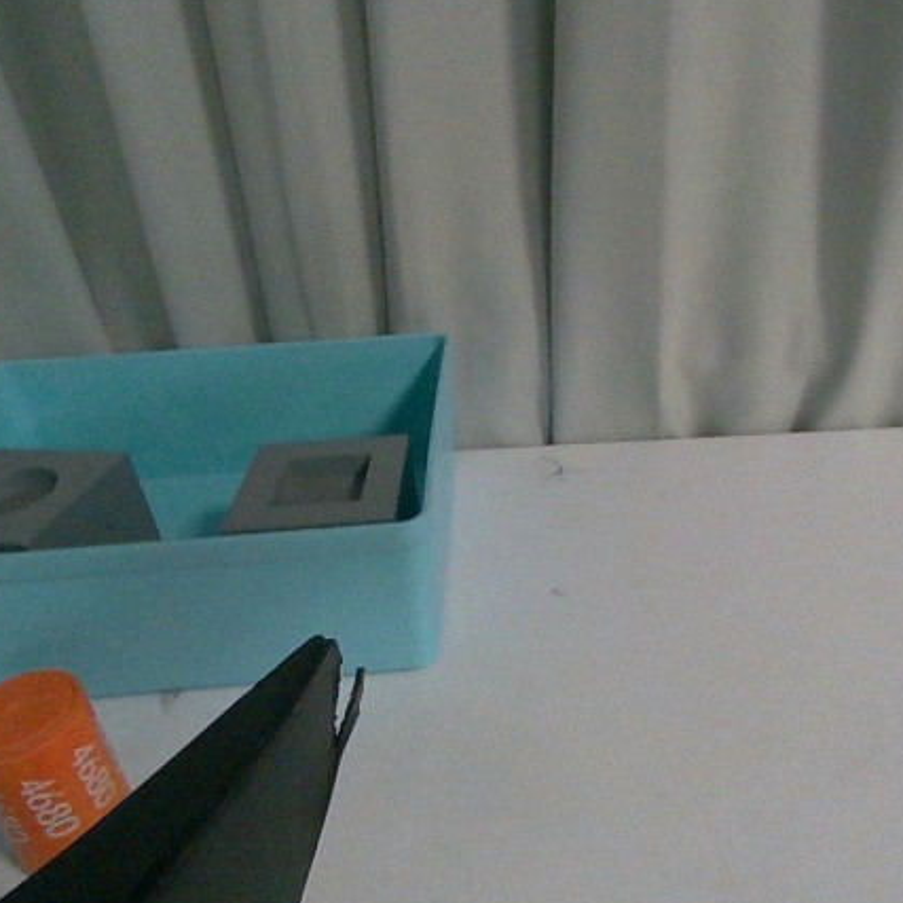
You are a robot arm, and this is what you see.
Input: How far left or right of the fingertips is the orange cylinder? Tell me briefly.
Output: Something like 22.1 centimeters left.
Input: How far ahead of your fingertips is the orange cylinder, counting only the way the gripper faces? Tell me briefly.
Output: Still 14.6 centimeters.
